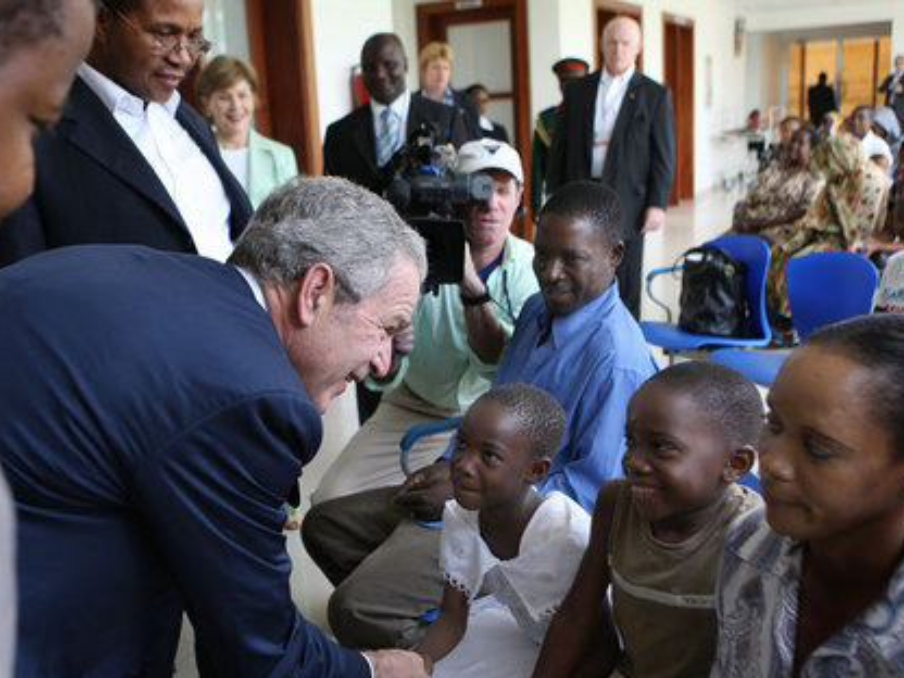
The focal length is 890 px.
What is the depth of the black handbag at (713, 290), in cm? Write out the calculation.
Endpoints: (713, 245), (713, 336)
Real size ≈ 38.1 cm
Apparent size = 336 - 245 = 91 px
Depth = focal length × real size / apparent size = 890 × 38.1 / 91 = 372.6 cm
